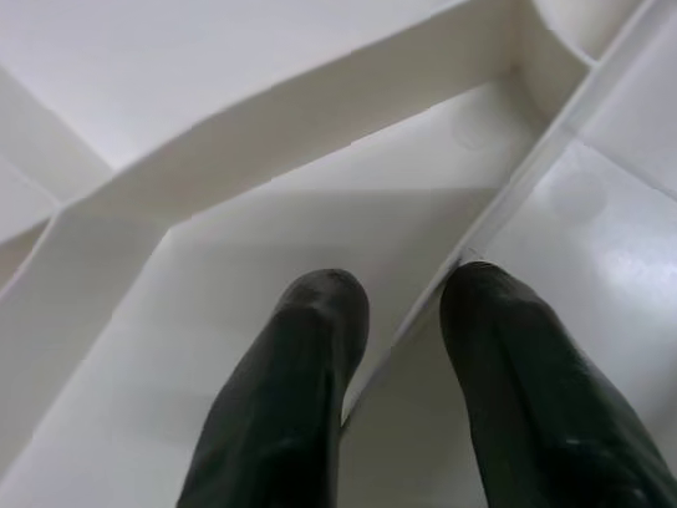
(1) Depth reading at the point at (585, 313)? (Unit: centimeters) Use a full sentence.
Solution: The estimated depth of the point at (585, 313) from the camera is 10.5 cm.
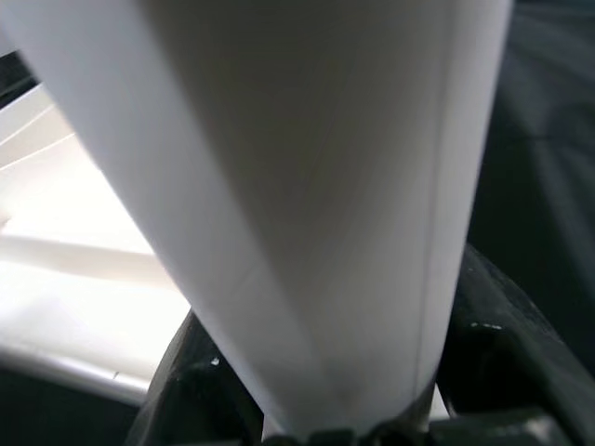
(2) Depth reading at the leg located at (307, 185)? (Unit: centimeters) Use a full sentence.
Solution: The estimated depth of the leg located at (307, 185) from the camera is 4.9 cm.
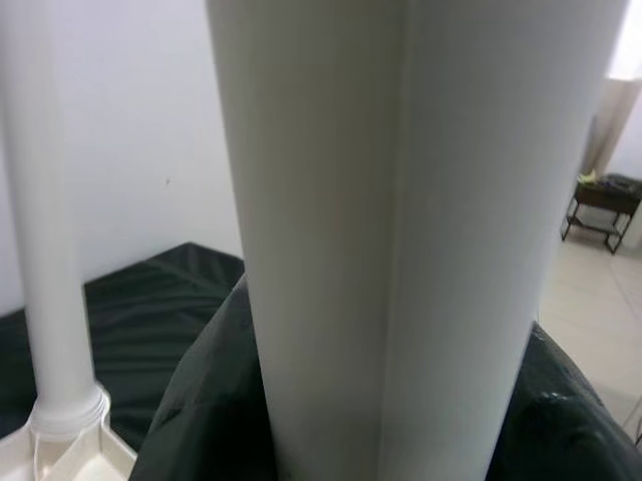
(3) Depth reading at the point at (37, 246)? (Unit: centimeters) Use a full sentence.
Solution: The estimated depth of the point at (37, 246) from the camera is 29.5 cm.
